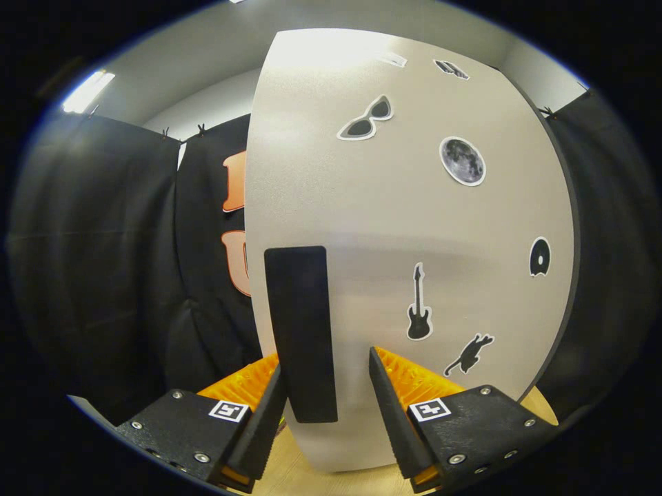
- The surface at <238, 213> — depth? In m, please. A rough figure will do.
= 0.80
- Is the surface at <147, 282> nearer the camera than the surface at <197, 189>, or is it the reverse?
= surface at <147, 282>
- Can you tell if the surface at <218, 371> is more than 0.5 meters away from the camera?
= yes
- how far away is the surface at <225, 334> from the camera in this shot
In m, please. A rough figure will do.
= 0.83
- How far does the surface at <223, 233> lie from the point of view of this shot? In m, please. A rough figure will do.
= 0.82
